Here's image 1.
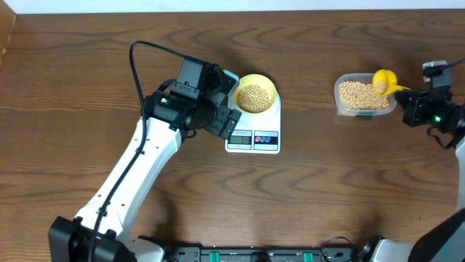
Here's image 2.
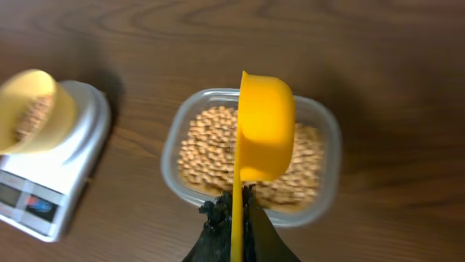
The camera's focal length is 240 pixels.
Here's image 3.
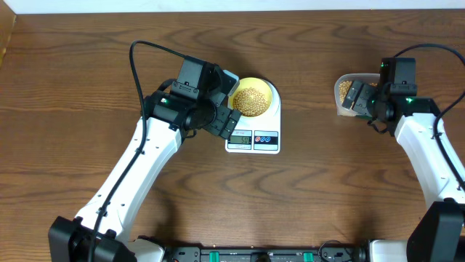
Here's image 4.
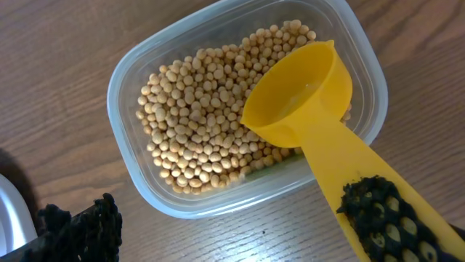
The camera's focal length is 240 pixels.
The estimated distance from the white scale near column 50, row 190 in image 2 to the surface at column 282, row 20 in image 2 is 16.2 in.
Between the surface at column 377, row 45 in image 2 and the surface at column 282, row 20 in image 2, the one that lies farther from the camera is the surface at column 282, row 20 in image 2.
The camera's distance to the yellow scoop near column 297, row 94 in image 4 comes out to 5.5 in.
